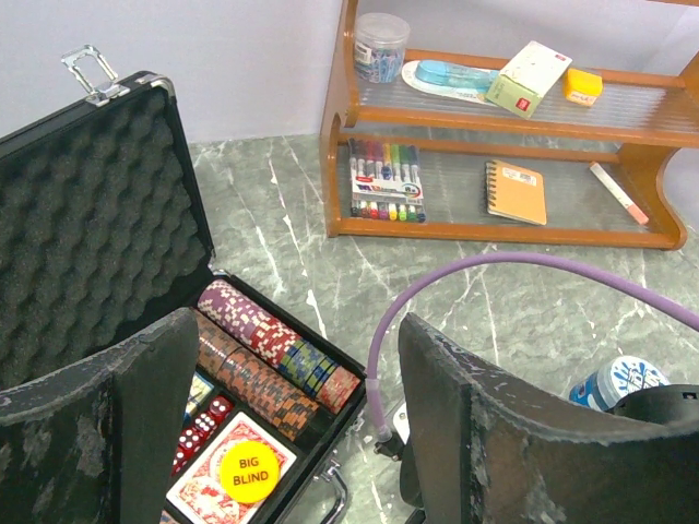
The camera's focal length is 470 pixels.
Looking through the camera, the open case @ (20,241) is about 0.311 m away.
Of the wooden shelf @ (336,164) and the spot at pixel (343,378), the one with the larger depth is the wooden shelf @ (336,164).
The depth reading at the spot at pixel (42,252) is 0.328 m.
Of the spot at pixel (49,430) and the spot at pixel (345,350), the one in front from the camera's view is the spot at pixel (49,430).
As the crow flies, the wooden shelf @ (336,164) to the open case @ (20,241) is 0.412 m.
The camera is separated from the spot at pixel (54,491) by 0.065 m.
